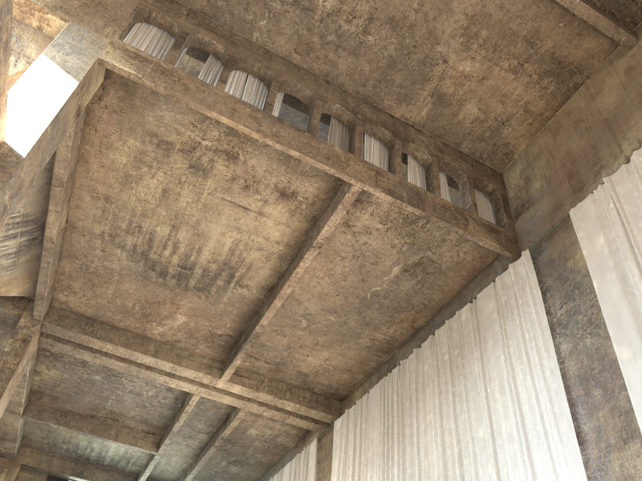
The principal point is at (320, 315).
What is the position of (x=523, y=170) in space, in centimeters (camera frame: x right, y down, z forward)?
(424, -304, 1153)

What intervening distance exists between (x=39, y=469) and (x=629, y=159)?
20401mm

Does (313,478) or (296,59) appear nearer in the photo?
(296,59)

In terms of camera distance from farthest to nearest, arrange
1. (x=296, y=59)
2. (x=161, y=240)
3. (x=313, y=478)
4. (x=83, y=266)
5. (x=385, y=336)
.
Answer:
(x=313, y=478) > (x=385, y=336) > (x=83, y=266) > (x=161, y=240) > (x=296, y=59)

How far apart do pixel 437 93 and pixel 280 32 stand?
129 inches

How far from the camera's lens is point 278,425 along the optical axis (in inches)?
683

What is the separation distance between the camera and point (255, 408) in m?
15.6

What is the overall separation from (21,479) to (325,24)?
59.8ft

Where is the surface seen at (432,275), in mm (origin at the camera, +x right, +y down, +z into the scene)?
(2387, -838, 11818)

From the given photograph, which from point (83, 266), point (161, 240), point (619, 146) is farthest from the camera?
point (83, 266)

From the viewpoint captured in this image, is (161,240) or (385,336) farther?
(385,336)

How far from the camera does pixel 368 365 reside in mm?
14503

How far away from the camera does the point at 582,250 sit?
8853mm

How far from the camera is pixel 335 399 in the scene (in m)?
15.9

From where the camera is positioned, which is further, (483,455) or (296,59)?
(296,59)

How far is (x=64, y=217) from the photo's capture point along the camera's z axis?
11096 mm

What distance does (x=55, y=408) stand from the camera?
17.6 m

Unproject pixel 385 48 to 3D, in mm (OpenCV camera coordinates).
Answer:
(1215, -5044, 10421)

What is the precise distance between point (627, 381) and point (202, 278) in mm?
8645

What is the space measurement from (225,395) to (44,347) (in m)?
5.09

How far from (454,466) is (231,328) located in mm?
6473

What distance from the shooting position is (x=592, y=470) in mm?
7419

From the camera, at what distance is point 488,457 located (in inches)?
362
